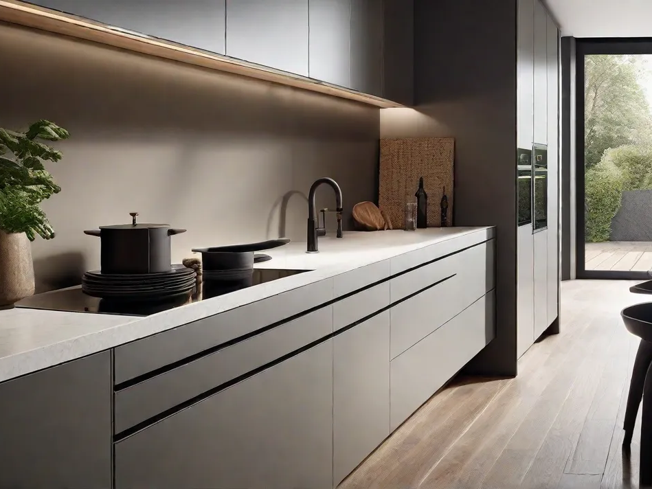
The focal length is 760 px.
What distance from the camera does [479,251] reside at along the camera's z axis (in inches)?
167

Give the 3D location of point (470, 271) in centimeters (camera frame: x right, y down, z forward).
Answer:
(78, 15, 407)

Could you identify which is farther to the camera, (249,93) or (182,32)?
(249,93)

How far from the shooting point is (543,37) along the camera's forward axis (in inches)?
210

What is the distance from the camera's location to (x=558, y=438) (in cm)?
337

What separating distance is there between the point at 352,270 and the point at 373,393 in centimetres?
55

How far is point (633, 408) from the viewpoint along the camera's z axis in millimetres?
3288

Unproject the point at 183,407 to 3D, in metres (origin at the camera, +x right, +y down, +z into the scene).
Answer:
(-0.33, 0.38, 1.75)

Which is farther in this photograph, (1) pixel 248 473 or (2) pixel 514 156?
(2) pixel 514 156

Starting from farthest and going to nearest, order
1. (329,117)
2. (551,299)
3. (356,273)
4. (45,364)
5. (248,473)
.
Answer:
(551,299), (329,117), (356,273), (248,473), (45,364)

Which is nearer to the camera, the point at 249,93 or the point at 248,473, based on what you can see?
the point at 248,473

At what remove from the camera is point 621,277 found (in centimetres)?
852

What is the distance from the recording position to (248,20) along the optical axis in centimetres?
262

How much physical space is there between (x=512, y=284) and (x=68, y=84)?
122 inches

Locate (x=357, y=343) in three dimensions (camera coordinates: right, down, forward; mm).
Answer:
(114, 357, 2714)

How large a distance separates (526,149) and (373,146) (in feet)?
3.19

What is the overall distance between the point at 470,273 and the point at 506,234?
58 centimetres

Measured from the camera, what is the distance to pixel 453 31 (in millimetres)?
4485

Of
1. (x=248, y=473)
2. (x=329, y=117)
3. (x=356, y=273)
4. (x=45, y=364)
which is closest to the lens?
(x=45, y=364)

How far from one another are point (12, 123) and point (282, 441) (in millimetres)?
1173

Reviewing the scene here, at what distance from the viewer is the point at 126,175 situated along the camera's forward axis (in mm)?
2544

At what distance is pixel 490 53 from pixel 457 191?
827 millimetres

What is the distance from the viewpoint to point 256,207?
338 cm
